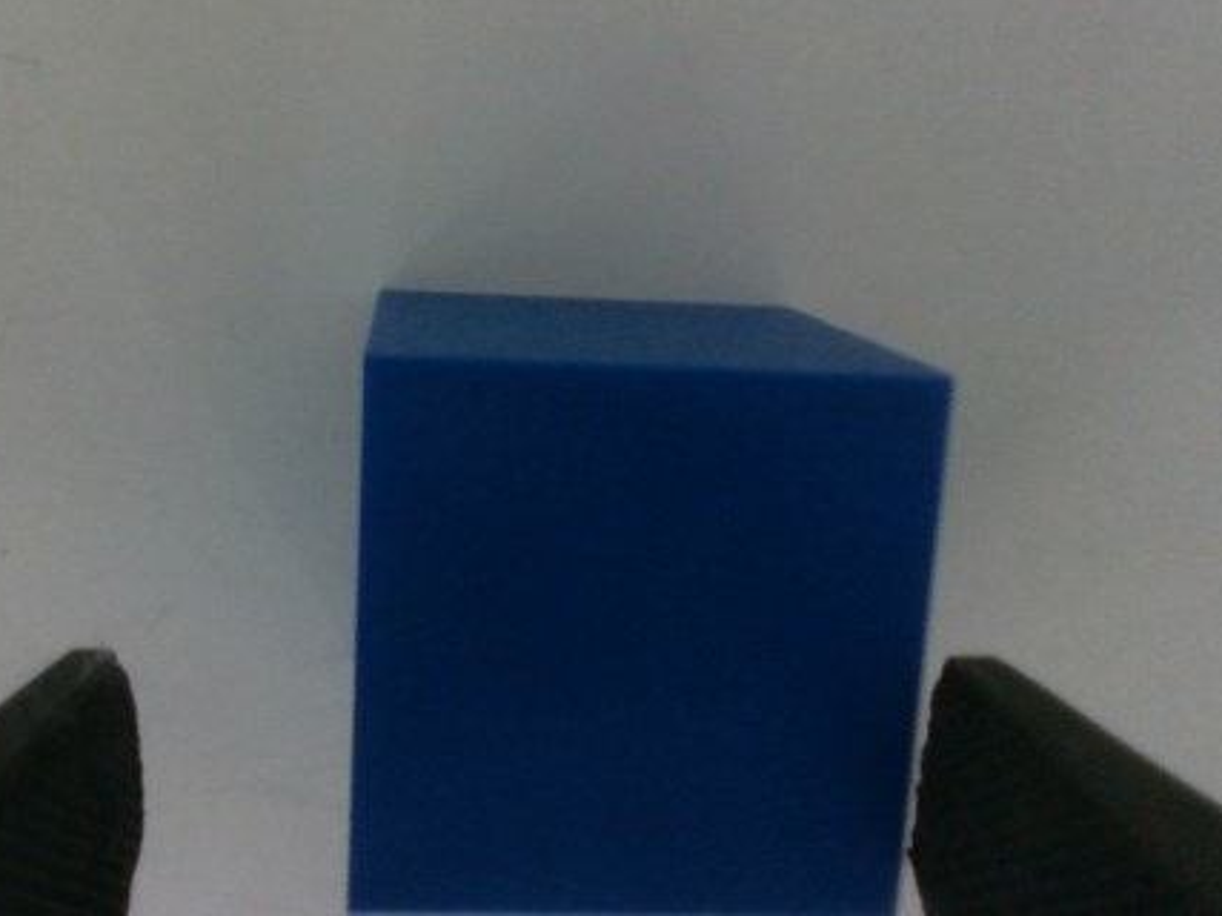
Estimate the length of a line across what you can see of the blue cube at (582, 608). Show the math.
True size: about 5.2 cm
Edge pixels: (356, 602), (928, 618)
Size in the image = sqrt((928 - 356)^2 + (618 - 602)^2) = 572 px
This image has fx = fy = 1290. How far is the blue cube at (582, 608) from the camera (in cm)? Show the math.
Distance = focal length * true size / size in the image = 1290 * 5.2 / 572 = 11.7 cm
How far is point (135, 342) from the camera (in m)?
0.160
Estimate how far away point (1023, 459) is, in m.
0.167
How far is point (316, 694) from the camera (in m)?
0.169
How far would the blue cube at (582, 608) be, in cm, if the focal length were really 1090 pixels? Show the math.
Distance = focal length * true size / size in the image = 1090 * 5.2 / 572 = 9.9 cm
